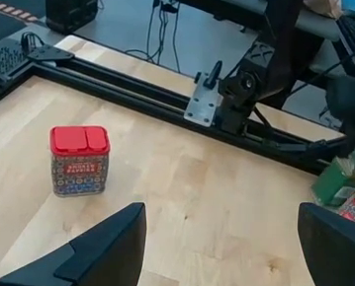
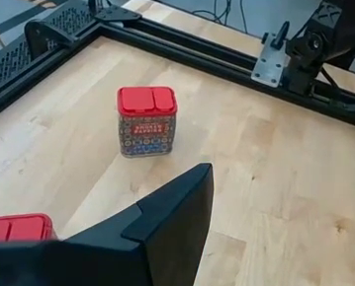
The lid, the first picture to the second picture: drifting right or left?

right

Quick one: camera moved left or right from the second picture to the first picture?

right

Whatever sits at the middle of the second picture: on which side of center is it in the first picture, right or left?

left

